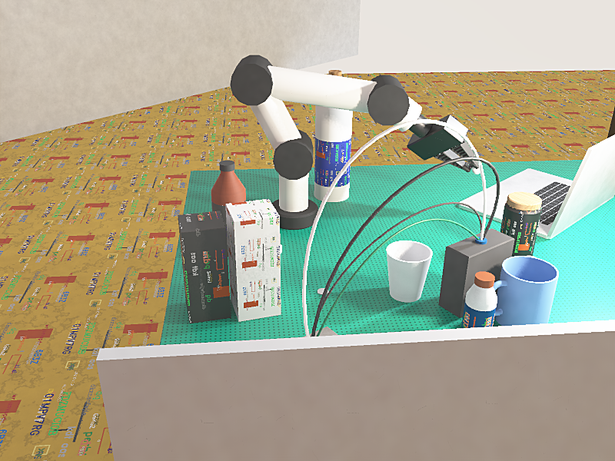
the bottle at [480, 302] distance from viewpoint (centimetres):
96
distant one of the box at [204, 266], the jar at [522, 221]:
jar
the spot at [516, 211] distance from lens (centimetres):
121
